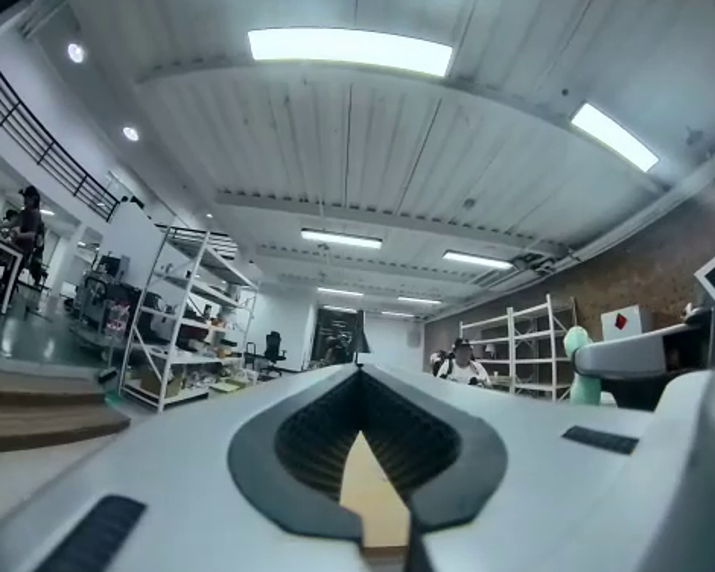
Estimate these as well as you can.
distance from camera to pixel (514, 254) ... 3.8 m
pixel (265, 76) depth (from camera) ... 1.2 m
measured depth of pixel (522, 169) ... 2.0 m
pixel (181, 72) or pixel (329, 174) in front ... Pixel (181, 72)
